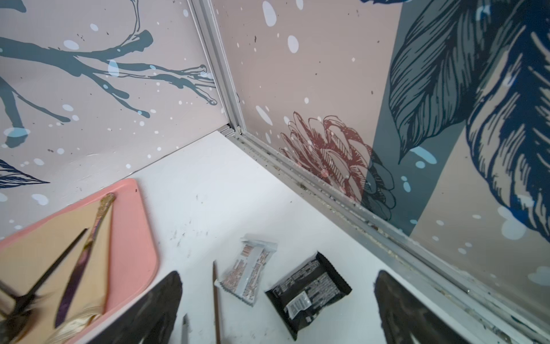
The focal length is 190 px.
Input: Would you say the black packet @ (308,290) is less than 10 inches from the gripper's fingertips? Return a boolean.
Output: True
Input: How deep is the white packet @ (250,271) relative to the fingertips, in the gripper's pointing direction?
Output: 4.0 inches
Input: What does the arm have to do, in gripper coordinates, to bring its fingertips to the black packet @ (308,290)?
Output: Right by 1.4 inches, down by 4.9 inches, forward by 3.0 inches
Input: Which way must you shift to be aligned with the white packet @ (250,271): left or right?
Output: Left
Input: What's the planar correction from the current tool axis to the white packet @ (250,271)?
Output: Left by 1.3 inches, down by 5.0 inches
